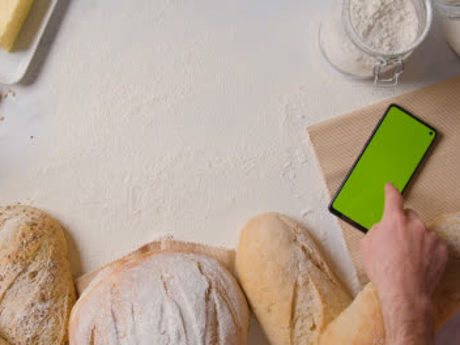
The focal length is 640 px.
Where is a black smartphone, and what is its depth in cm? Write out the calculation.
Position in the image: (383, 166)
Opposite edges: (345, 220), (417, 118)
Apparent span = √((417 - 345)² + (220 - 118)²) = 125 px
True span ≈ 15.0 cm
Distance from the camera = focal length × true span / apparent span = 640 × 15.0 / 125 = 76.8 cm
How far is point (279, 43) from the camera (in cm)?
80.4
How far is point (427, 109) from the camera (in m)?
0.77
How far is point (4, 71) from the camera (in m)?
0.82
